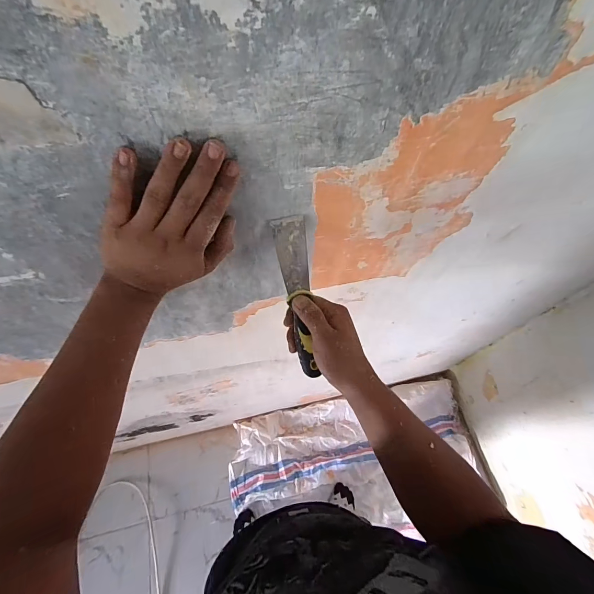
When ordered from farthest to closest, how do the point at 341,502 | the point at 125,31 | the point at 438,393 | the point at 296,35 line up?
1. the point at 438,393
2. the point at 341,502
3. the point at 296,35
4. the point at 125,31

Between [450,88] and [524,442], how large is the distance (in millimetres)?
1283

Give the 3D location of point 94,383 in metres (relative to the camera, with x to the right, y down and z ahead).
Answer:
(-0.190, 0.081, 0.301)

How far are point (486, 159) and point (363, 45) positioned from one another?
0.657 feet

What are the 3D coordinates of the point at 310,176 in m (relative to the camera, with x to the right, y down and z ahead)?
(0.013, -0.115, 0.306)

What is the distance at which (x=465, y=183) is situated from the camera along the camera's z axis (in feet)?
1.202

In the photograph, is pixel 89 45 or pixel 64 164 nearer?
pixel 89 45

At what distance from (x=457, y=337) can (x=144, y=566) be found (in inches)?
53.24

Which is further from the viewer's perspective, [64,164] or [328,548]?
[328,548]

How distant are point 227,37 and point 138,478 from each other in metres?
1.516

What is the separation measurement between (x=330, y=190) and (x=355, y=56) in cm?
12.1

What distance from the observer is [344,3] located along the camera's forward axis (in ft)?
0.631

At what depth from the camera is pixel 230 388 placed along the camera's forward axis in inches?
35.88

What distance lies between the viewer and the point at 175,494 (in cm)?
126.9

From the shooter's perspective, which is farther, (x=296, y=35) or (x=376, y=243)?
(x=376, y=243)

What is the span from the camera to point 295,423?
4.552ft

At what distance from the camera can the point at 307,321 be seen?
1.195ft

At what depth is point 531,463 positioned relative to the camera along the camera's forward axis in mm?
1106

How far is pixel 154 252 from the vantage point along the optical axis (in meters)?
0.280

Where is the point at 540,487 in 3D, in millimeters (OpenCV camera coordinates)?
(823, 643, 1085)

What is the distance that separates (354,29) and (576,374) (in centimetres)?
108.7

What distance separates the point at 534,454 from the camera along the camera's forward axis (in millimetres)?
1089

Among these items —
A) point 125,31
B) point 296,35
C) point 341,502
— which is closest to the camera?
point 125,31
